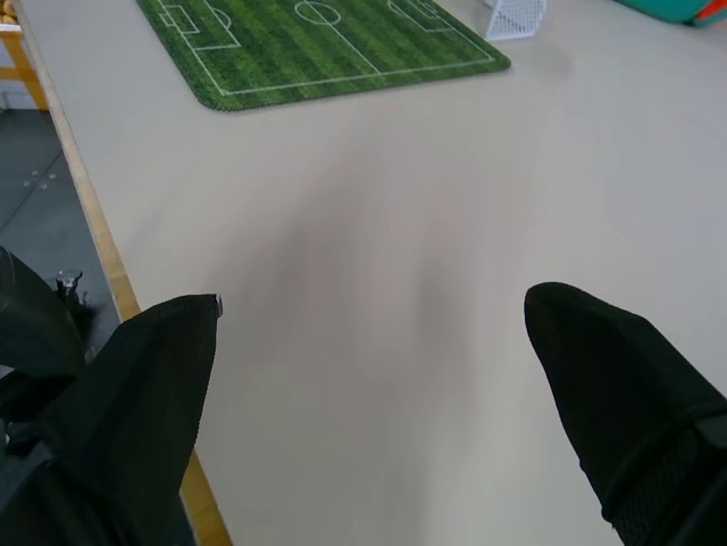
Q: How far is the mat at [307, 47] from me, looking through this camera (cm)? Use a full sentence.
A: Along the camera's viewing axis, the mat at [307, 47] is 28.7 cm out.
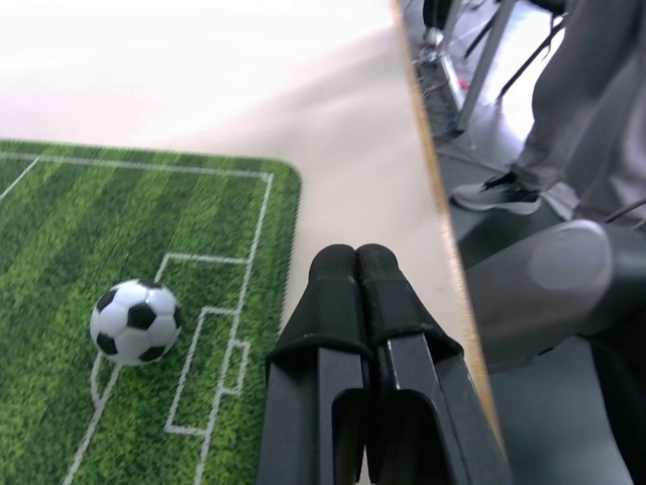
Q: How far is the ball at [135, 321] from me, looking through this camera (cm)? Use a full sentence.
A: Along the camera's viewing axis, the ball at [135, 321] is 11.2 cm out.
